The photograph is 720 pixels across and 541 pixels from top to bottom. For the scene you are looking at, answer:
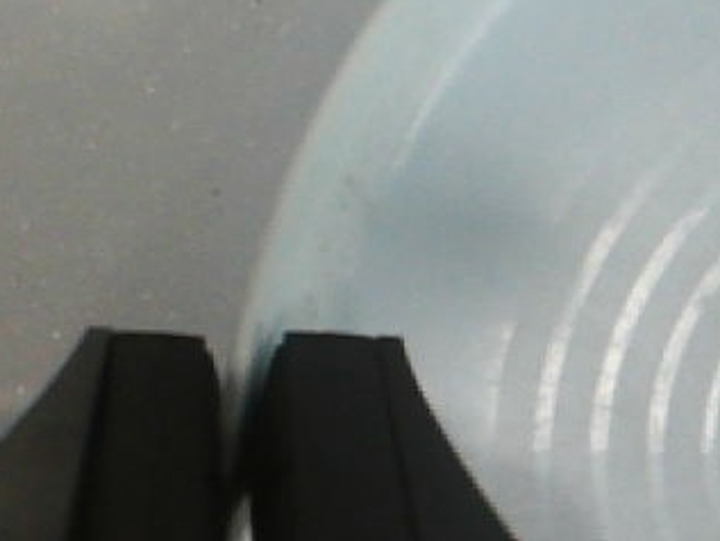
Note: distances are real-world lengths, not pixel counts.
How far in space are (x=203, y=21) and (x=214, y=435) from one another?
0.160 ft

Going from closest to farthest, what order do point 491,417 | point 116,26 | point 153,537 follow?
point 153,537 < point 116,26 < point 491,417

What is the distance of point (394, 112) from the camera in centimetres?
13.0

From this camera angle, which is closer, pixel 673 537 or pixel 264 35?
pixel 264 35

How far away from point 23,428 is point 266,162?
4.7 centimetres

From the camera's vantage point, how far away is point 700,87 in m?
0.132

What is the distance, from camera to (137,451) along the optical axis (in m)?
0.093

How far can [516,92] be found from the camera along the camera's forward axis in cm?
13.1

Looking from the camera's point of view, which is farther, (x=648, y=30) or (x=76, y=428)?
(x=648, y=30)

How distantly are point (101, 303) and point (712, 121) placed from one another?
0.244 ft

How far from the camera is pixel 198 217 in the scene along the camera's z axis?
0.129 m

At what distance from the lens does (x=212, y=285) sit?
0.432 feet

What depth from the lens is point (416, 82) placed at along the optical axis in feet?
0.426

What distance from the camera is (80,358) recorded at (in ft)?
0.346

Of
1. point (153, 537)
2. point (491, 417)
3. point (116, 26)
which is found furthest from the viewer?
point (491, 417)

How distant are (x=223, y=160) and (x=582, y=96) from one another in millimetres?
42

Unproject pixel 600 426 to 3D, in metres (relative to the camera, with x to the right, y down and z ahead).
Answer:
(0.029, 0.019, 0.143)

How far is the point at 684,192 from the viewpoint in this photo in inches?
5.35

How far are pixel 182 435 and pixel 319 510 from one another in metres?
0.015

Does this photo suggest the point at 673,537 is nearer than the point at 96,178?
No

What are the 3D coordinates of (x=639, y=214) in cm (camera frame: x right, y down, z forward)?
(3.3, -0.7, 13.6)

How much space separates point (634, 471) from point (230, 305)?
54 millimetres

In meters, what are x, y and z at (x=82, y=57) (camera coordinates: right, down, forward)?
(-0.031, -0.024, 0.121)
